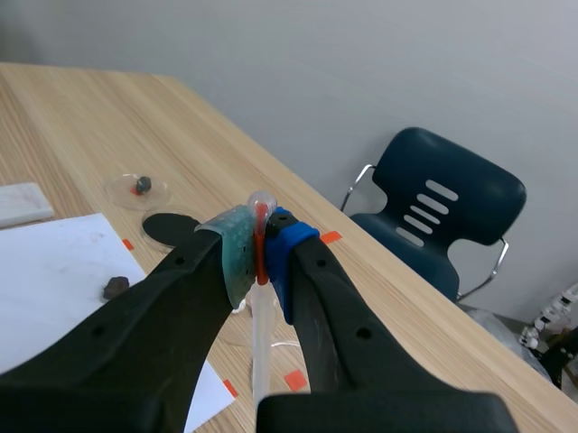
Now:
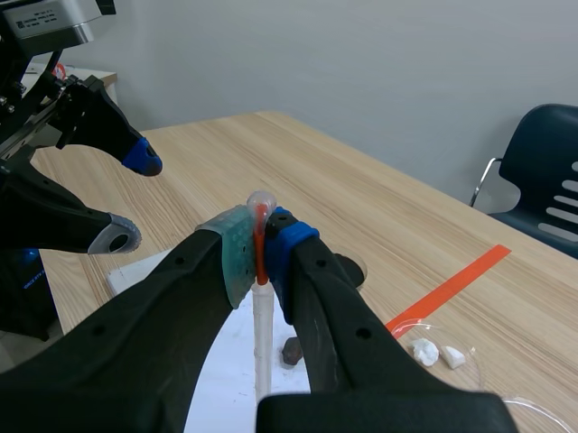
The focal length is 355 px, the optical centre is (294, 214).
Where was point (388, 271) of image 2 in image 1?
hidden
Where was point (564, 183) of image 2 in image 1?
[418, 196]
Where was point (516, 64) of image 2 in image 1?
[397, 87]
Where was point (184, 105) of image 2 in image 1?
[80, 49]
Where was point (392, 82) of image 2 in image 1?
[294, 77]
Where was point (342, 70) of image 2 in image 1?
[250, 54]
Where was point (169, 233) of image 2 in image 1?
[18, 170]
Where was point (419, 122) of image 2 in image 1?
[313, 119]
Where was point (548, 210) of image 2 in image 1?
[405, 217]
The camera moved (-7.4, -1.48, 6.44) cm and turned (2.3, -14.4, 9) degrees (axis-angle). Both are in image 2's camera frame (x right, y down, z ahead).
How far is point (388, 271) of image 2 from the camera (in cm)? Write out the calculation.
In image 1: hidden, so can't triangulate
Estimated depth ≈ 45.0 cm
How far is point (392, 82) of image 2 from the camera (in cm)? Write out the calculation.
In image 1: (294, 77)
Lens distortion: small
With the camera's turn undone = (294, 77) rotated by (-2.3, 14.4, -9) degrees = (363, 85)
Shift in x = 363 − 392 = -29 px
Pixels from centre = 363 − 294 = 69 px
Depth = (focal length × move right − pixels from centre × move ahead) / shift = (355 × (-7.4) − 69 × 6.44) / (-29) = (-2627 − 444.36) / (-29) = -3071.36 / (-29) = 105.9 cm
